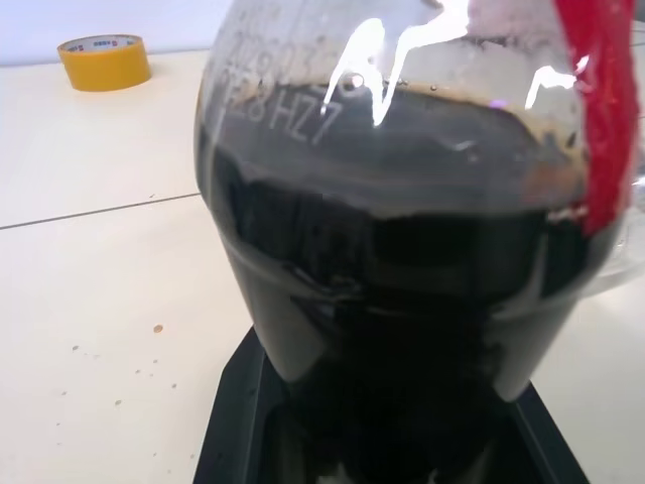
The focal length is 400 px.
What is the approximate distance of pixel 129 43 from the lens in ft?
1.40

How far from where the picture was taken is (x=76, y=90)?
1.400 ft

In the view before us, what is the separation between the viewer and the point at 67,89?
430mm

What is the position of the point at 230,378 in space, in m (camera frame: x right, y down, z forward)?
(-0.017, 0.025, 0.075)

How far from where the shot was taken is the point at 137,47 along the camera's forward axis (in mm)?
407

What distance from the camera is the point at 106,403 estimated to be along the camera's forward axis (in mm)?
151

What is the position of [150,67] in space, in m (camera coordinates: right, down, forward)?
(-0.205, -0.215, 0.472)

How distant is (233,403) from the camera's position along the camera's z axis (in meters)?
0.07

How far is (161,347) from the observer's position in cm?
17.1

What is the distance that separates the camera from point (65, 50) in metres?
0.40

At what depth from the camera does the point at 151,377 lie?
0.16m
